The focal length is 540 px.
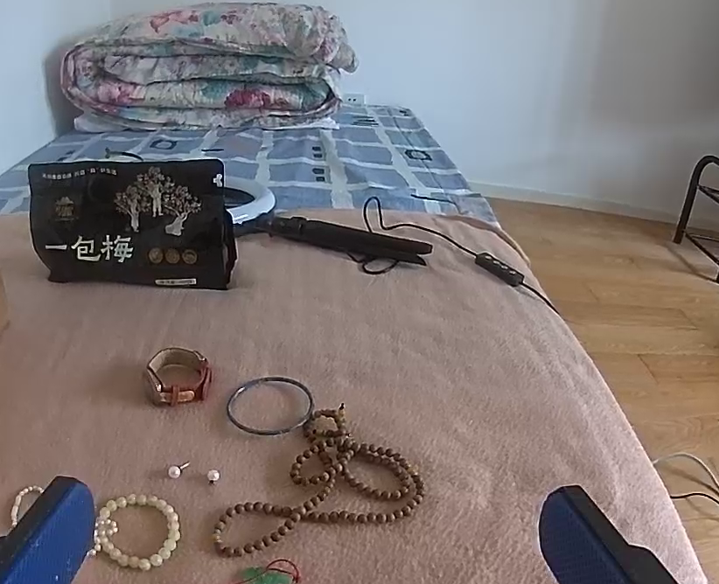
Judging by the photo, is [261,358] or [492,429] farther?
[261,358]

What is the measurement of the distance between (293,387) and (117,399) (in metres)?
0.15

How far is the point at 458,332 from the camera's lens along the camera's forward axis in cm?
55.1

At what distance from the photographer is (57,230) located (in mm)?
544

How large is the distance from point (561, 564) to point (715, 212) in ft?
8.05

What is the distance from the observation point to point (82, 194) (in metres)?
0.53

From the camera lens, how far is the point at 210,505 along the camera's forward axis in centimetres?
33.7

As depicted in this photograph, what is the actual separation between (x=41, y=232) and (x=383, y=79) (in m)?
1.44

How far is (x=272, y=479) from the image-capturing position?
1.195ft

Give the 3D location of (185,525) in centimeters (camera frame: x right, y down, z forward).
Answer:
(-11.3, 15.4, 31.9)

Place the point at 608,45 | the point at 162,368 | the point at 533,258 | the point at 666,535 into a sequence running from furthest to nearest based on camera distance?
the point at 608,45 → the point at 533,258 → the point at 162,368 → the point at 666,535

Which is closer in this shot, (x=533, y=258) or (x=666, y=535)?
(x=666, y=535)

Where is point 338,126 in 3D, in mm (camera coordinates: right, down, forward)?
(-51, -455, 1429)

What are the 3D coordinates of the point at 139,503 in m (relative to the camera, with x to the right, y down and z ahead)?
(-0.149, 0.144, 0.326)

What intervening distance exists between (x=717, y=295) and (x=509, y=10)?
1181mm

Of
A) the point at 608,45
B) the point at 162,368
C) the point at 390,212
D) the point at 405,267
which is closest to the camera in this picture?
the point at 162,368

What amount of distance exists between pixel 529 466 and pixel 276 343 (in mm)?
258

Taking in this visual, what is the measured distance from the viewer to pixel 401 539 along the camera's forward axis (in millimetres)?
329

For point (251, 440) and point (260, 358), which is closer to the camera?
point (251, 440)

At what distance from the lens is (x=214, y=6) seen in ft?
3.94

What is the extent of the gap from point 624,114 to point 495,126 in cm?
54.8

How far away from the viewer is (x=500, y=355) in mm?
523

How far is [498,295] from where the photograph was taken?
63.8 cm
